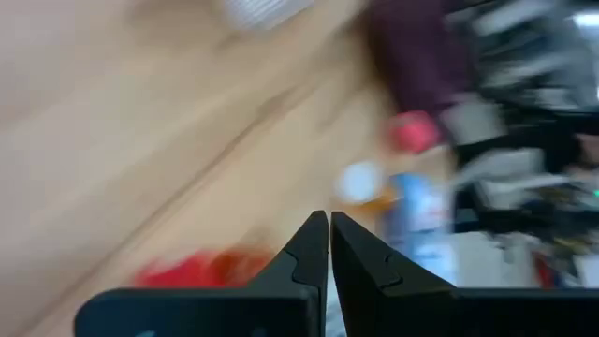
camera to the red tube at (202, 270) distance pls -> About 18.2 cm.
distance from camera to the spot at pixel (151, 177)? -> About 17.1 cm.
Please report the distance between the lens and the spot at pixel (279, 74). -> About 26.1 cm.
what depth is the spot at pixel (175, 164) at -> About 18.2 cm.
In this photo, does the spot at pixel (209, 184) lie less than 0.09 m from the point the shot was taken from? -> No.
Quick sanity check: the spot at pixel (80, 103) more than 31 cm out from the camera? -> No.
